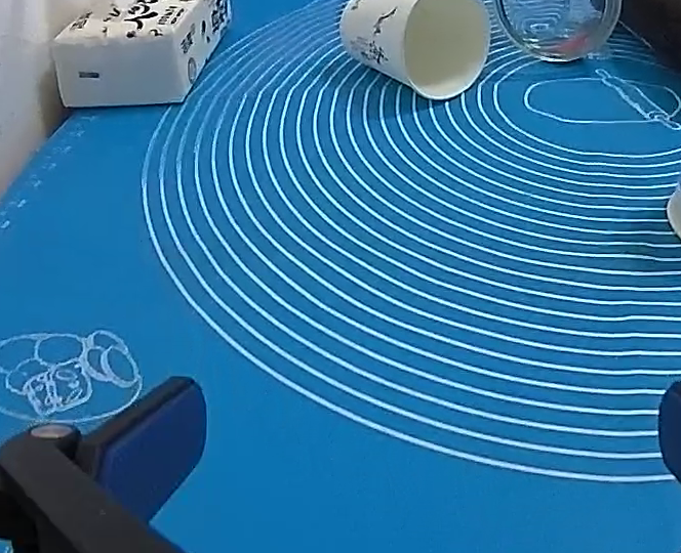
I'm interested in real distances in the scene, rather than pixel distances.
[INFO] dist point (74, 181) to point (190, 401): 318 mm
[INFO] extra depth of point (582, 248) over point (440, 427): 67 mm
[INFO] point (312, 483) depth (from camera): 253 mm
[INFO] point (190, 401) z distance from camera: 140 mm
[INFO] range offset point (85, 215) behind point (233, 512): 147 mm
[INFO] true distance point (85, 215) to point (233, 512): 209 mm
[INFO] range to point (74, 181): 422 mm
